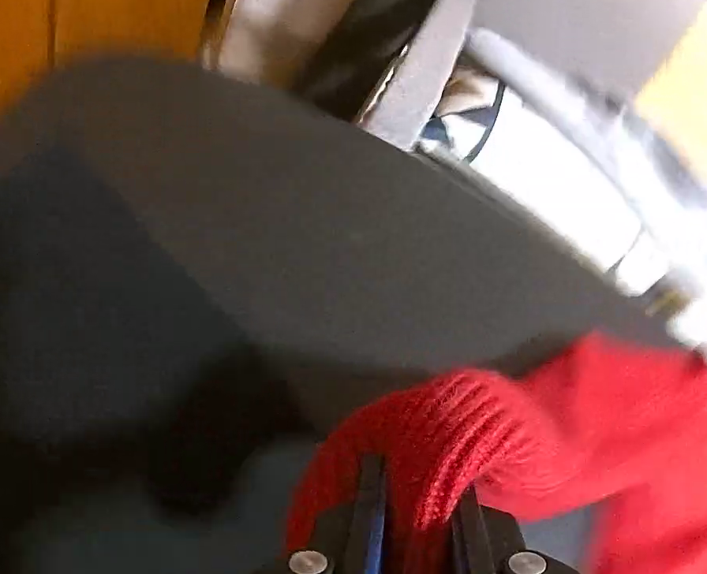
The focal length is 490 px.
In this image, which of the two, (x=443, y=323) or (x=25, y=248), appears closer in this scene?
(x=25, y=248)

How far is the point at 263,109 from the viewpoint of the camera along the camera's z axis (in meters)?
0.378

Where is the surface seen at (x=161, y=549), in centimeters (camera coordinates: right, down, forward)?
(-10.3, 13.0, 20.8)

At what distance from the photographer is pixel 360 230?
1.165ft

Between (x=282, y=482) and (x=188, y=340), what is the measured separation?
3.82 inches

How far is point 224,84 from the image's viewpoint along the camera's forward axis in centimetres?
37.6

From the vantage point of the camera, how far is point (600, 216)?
70.2 cm

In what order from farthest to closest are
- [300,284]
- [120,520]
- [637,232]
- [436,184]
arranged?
1. [637,232]
2. [436,184]
3. [300,284]
4. [120,520]

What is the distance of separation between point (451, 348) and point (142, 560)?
0.803 feet

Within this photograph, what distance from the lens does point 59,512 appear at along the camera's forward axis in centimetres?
19.6

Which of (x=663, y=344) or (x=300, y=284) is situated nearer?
(x=300, y=284)

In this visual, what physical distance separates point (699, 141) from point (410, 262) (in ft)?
2.927

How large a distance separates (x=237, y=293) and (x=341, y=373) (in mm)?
82

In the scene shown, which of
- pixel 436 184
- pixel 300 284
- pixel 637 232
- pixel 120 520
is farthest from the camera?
pixel 637 232

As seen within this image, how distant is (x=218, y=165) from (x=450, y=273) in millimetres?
194

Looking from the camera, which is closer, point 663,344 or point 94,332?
point 94,332

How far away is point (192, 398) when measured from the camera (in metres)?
0.255

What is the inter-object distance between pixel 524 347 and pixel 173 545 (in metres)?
0.291

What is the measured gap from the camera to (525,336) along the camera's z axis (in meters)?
0.373

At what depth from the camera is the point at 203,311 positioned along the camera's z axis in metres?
0.281

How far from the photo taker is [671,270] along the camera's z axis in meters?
0.741

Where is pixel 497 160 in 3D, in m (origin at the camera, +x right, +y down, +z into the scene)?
(0.201, -0.184, 0.655)

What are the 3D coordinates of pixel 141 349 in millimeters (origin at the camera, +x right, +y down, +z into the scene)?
(-121, 33, 256)
